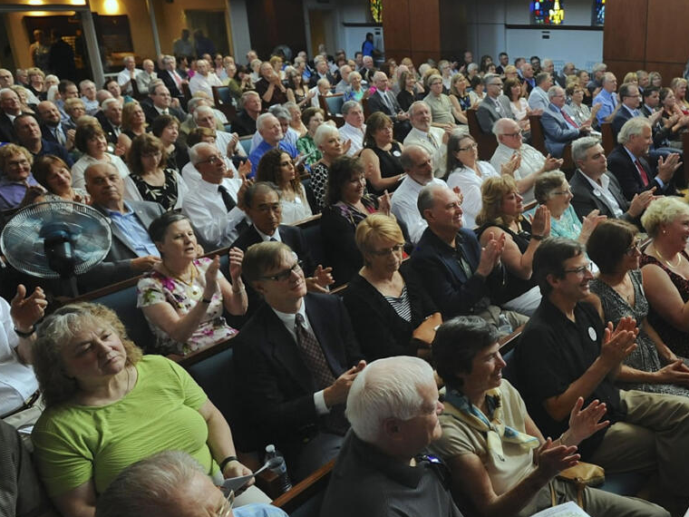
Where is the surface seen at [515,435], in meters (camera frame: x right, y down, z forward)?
(0.61, 0.63, 2.33)

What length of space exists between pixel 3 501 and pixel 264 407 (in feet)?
3.06

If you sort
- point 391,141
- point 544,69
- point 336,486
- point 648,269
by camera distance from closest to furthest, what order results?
point 336,486, point 648,269, point 391,141, point 544,69

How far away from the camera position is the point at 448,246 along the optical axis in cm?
366

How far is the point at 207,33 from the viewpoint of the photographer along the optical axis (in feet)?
56.1

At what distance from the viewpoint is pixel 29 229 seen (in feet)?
10.7

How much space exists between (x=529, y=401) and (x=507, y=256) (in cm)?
117

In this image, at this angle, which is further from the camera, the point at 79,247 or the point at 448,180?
the point at 448,180

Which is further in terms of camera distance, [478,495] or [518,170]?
[518,170]

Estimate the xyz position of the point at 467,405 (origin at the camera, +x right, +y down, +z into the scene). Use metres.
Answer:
(0.42, 0.51, 2.28)

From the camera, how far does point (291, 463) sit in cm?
276

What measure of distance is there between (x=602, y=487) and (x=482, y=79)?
30.2 feet

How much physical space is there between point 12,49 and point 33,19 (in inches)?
28.5

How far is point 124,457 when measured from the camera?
2.19 m

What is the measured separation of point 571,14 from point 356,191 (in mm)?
11079

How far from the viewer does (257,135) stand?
20.9 feet

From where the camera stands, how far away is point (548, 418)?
275 cm

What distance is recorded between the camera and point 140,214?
4590 millimetres

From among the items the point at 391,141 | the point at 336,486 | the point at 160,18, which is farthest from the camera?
the point at 160,18

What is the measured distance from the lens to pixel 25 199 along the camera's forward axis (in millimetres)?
4496

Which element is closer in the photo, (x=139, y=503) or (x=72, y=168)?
(x=139, y=503)

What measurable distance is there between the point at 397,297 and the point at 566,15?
39.9 ft

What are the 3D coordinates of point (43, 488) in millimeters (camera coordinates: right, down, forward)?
(-898, 694, 2154)
